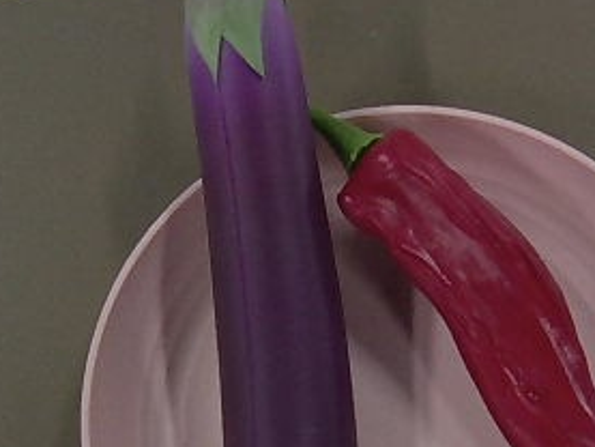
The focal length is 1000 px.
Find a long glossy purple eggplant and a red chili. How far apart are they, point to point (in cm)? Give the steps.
Long glossy purple eggplant: pixel (278, 306), depth ≈ 29.7 cm
Red chili: pixel (497, 299), depth ≈ 30.2 cm
Gap in the image plane ≈ 6.6 cm
Depth gap = 30.2 - 29.7 = 0.5 cm
Distance = √(gap in the image plane² + depth gap²) = √(6.6² + 0.5²) = 6.6 cm
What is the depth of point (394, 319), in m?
0.338
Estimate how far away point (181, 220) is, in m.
0.338
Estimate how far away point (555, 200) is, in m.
0.332
